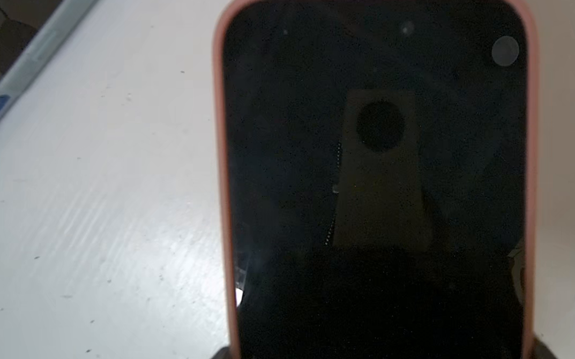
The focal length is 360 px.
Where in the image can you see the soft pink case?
(221,139)

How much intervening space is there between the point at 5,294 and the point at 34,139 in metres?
0.072

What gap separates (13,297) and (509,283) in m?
0.227

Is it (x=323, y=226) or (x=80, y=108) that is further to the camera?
(x=80, y=108)

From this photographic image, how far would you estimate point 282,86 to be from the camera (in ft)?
0.288

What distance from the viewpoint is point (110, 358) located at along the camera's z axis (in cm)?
20.2

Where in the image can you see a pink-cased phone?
[376, 182]

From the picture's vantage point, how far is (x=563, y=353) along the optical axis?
0.474 ft

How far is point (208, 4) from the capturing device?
0.588 feet

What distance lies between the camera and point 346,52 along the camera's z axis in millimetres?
83

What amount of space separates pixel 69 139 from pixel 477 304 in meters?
0.195

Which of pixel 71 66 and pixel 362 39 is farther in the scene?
pixel 71 66

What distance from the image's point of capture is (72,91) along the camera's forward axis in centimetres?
20.0

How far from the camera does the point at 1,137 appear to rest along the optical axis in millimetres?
210

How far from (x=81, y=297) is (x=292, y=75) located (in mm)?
169

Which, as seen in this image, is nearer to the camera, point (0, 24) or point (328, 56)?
point (328, 56)

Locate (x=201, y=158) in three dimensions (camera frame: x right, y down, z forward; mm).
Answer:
(-38, -10, 184)

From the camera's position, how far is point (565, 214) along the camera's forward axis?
14.1 cm

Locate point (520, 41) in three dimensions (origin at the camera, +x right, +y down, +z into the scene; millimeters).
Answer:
(53, -30, 72)
